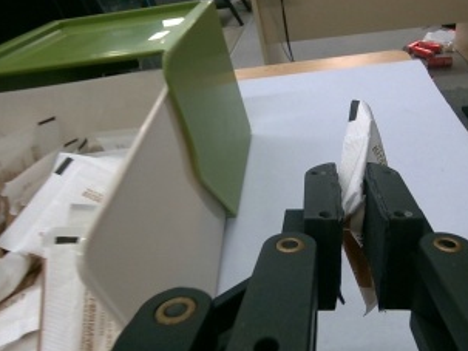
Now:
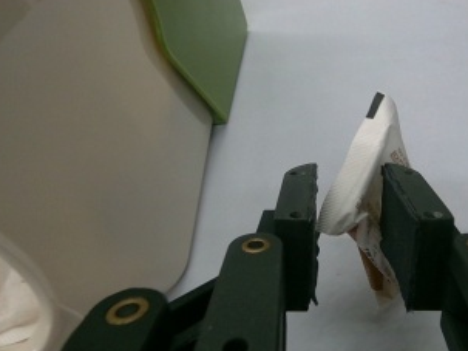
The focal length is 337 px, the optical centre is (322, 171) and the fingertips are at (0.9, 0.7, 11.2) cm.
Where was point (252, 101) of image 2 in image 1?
[256, 196]
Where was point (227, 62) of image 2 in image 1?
[237, 164]
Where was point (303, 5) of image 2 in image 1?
[296, 111]
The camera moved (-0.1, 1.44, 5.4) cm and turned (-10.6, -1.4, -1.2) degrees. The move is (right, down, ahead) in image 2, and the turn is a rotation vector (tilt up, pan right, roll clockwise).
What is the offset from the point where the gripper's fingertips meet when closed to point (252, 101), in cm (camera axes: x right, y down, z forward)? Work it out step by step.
Match in image 1: (256, 196)
Lens distortion: small
Without the rotation = (256, 196) rotated by (10.6, 1.4, 1.2) degrees = (264, 132)
Shift in y = 132 - 101 = 31 px
Pixels from centre = 132 - 171 = -39 px
Depth = (focal length * move down - pixels from centre * move ahead) / shift = (337 * 1.44 - (-39) * 5.4) / 31 = (485.28 - (-210.6)) / 31 = 695.88 / 31 = 22.4 cm
Right of the camera = (x - centre x) * depth / focal length = (252 - 322) * 22.4 / 337 = -4.7 cm
Down from the camera = (y - centre y) * depth / focal length = (101 - 171) * 22.4 / 337 = -4.7 cm
Offset = (right, down, depth) - fingertips = (-4.7, -4.7, 22.4) - (0.9, 0.7, 11.2) = (-5.6, -5.4, 11.2) cm
Between the fingers? no
